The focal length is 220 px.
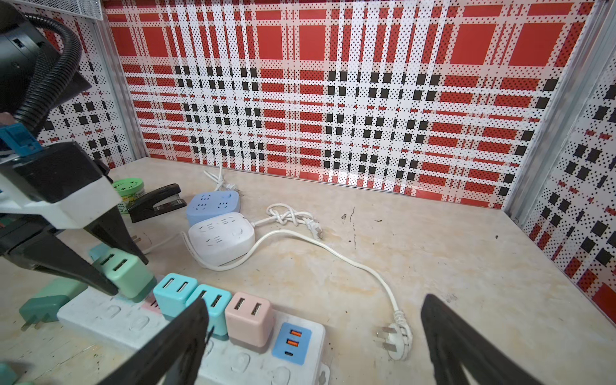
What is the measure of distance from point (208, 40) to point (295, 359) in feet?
2.384

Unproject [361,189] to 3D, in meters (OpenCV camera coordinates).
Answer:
(0.140, 0.006, 0.607)

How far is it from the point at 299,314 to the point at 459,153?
546 millimetres

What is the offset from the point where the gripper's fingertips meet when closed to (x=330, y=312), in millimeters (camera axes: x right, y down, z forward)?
(26, 105, 194)

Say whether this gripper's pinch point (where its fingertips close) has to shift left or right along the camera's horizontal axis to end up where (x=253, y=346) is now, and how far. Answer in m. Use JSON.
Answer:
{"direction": "left", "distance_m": 0.056}

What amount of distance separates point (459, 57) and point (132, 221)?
0.783 meters

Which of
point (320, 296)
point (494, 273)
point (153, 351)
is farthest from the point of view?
point (494, 273)

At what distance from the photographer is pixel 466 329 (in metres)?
0.072

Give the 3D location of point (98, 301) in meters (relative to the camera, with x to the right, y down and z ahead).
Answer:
(-0.255, 0.128, 0.257)

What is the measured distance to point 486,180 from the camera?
566 millimetres

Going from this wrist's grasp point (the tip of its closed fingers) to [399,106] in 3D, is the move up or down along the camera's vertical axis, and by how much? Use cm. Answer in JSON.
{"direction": "up", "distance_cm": 24.8}

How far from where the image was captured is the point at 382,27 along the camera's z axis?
499 mm

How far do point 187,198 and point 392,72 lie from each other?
1.918 ft

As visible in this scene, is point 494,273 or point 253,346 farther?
point 494,273

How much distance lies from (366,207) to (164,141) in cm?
74.6

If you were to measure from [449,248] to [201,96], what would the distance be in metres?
0.769

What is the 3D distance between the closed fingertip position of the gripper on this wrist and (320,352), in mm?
165

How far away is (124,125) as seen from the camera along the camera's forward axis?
74.7 centimetres

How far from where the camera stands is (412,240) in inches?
16.69

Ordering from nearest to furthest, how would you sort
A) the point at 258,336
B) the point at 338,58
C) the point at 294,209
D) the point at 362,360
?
the point at 258,336, the point at 362,360, the point at 294,209, the point at 338,58

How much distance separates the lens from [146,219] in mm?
453

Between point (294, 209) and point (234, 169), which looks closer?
point (294, 209)

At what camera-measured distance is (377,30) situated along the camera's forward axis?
505 millimetres

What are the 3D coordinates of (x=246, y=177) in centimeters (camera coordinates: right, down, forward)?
(-19.8, -2.9, 65.5)

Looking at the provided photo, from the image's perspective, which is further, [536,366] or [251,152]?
[251,152]

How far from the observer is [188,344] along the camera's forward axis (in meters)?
0.081

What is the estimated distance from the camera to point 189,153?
0.786 m
